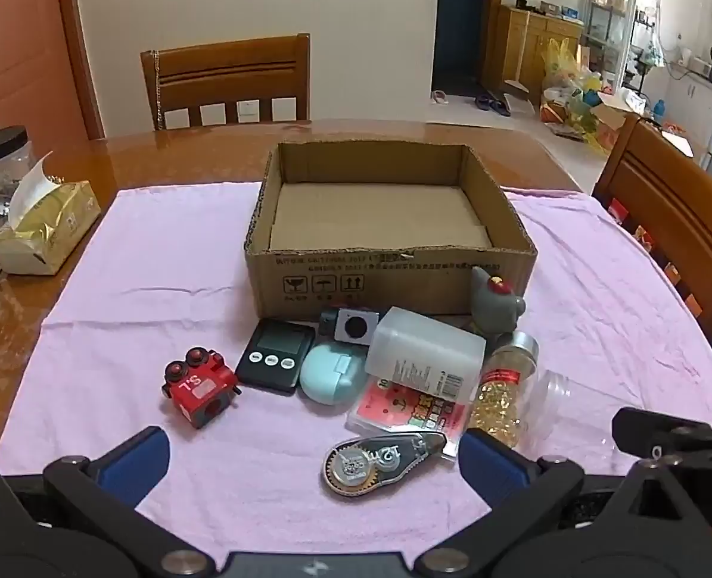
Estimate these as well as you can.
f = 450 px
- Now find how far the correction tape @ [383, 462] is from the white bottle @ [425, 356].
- 81 mm
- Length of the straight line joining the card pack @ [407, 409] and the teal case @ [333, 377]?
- 61 mm
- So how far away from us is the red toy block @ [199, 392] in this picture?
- 305 mm
